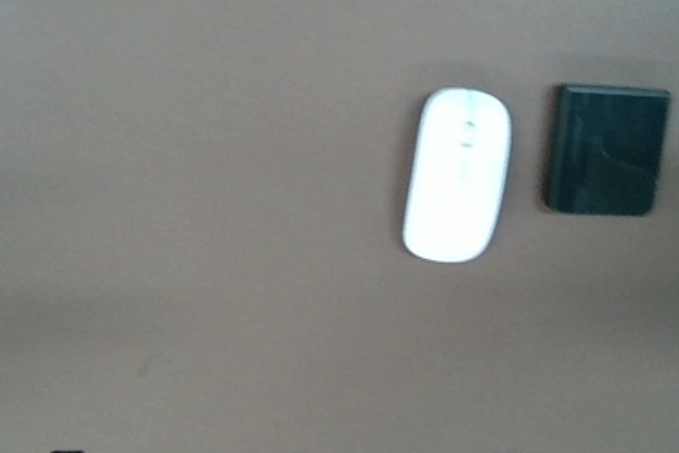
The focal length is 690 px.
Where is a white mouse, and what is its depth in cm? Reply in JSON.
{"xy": [464, 125], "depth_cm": 42.8}
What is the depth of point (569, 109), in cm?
43.9
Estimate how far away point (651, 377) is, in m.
0.503
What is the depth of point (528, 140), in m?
0.455
